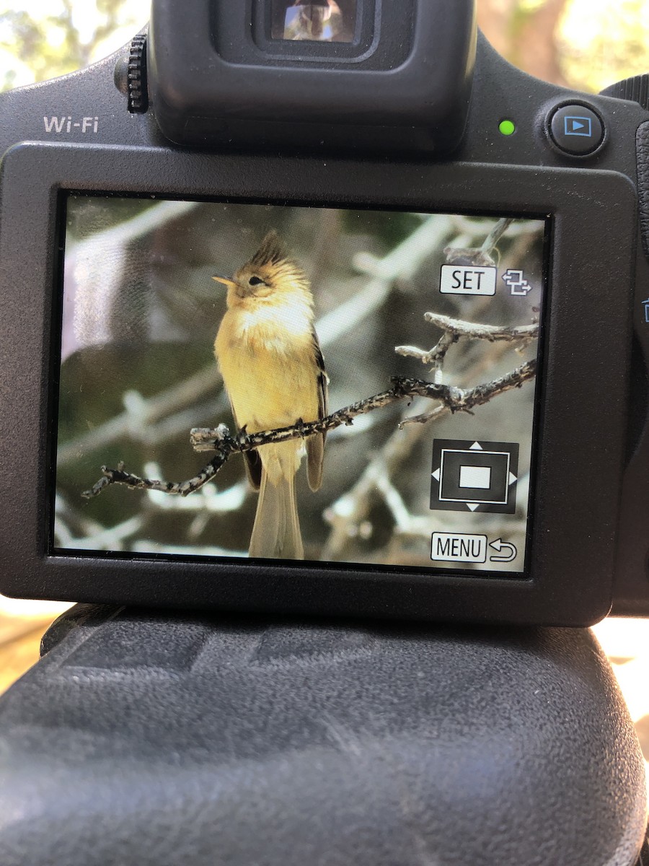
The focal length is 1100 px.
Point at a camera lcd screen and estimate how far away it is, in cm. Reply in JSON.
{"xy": [295, 367], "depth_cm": 14.8}
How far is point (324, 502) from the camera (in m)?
0.147
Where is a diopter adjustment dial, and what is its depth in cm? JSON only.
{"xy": [138, 76], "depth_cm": 14.4}
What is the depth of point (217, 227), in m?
0.144
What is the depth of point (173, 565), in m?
0.147
